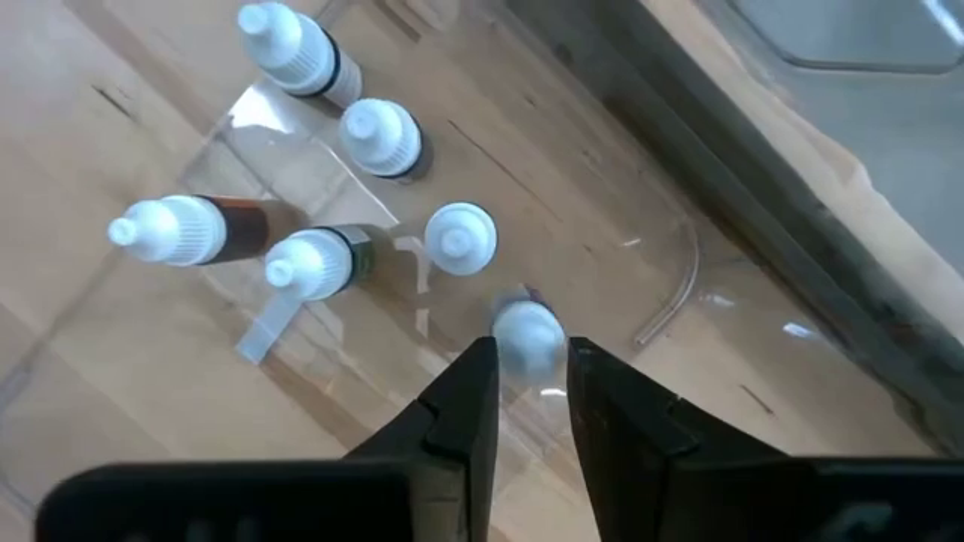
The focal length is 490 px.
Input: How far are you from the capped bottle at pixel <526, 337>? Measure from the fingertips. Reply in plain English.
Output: approx 0.009 meters
